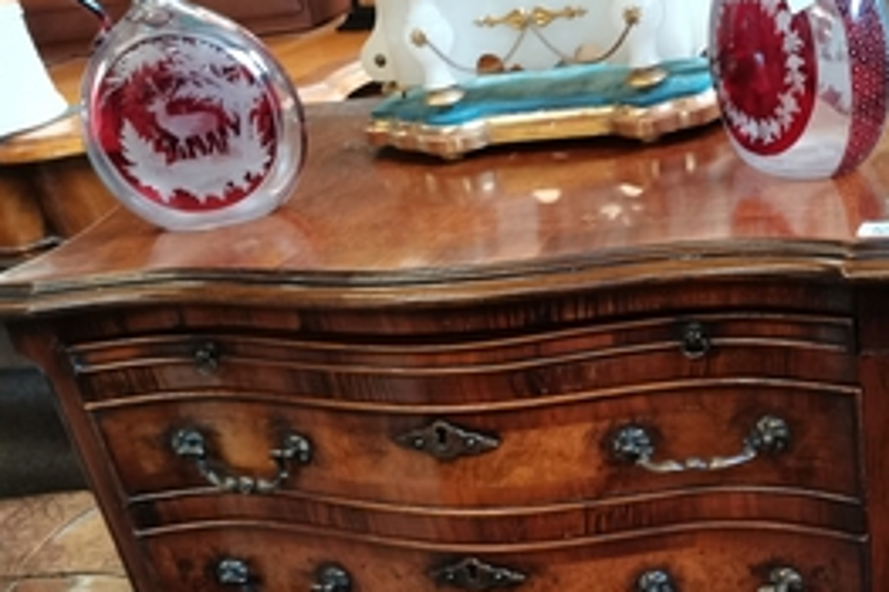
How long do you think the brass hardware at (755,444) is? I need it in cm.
Roughly 11.2 cm
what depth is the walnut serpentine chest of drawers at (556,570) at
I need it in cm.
Roughly 122.6 cm
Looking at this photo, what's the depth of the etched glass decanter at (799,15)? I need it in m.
Roughly 1.093 m
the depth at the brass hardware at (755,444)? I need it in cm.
Roughly 115.2 cm
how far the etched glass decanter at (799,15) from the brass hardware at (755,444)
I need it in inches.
Roughly 10.1 in
